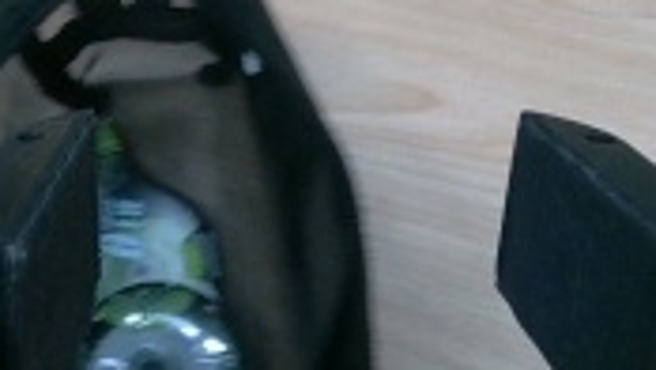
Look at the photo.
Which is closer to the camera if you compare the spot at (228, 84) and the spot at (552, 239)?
The spot at (552, 239), by the look of it.
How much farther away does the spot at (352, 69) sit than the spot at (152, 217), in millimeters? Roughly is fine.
Close to 40 mm.
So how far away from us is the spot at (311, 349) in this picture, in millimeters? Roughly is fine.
I'd say 207 mm.
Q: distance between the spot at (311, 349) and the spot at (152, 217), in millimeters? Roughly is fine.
I'd say 53 mm.
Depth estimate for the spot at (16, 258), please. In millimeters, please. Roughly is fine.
The spot at (16, 258) sits about 69 mm away.
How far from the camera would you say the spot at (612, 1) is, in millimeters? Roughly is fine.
It's roughly 264 mm from the lens.
